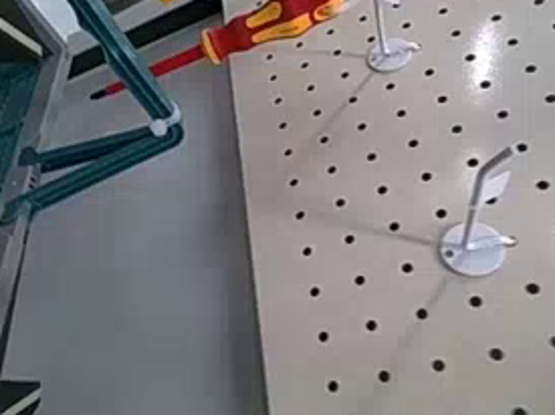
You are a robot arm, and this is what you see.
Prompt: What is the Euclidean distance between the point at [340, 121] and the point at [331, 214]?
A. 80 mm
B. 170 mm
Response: A.

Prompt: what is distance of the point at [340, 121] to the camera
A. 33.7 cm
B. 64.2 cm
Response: A.

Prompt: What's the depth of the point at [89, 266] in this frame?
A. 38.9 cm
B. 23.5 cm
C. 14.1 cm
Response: A.

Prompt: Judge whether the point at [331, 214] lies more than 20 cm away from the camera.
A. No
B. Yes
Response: B.

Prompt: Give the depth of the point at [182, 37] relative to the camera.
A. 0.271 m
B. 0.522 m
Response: B.

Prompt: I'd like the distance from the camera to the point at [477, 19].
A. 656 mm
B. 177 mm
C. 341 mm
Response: C.

